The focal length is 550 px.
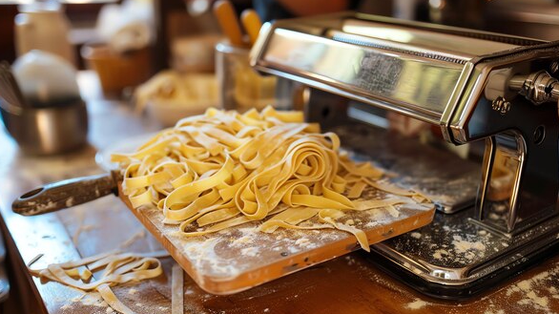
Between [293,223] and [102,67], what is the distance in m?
1.28

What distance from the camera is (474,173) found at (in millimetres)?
1021

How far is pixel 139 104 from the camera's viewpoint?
163 cm

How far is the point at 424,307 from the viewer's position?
0.75m

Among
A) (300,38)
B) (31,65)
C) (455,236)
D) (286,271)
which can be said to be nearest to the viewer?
(286,271)

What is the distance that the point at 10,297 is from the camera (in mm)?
1360

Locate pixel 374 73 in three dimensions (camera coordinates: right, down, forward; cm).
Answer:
(15, -13, 85)

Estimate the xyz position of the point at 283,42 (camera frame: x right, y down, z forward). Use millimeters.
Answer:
(8, -216, 1039)

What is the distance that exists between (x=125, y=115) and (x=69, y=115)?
377 millimetres

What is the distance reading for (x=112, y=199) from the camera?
113 cm

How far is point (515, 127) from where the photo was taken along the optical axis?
2.48ft

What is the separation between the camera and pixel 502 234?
2.72ft

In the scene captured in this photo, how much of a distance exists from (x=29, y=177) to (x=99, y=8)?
1793mm

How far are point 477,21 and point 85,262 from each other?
202 cm

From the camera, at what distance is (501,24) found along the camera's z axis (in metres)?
2.37

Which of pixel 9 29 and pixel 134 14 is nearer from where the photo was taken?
pixel 134 14

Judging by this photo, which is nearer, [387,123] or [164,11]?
[387,123]

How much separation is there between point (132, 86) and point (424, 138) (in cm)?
112

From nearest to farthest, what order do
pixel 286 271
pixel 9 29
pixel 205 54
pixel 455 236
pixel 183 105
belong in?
pixel 286 271
pixel 455 236
pixel 183 105
pixel 205 54
pixel 9 29

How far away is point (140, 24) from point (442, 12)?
1124 mm

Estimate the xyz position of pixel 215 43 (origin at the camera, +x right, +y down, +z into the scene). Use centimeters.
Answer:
(-22, -40, 193)

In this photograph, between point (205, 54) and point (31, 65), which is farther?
point (205, 54)

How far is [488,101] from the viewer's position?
0.71 m
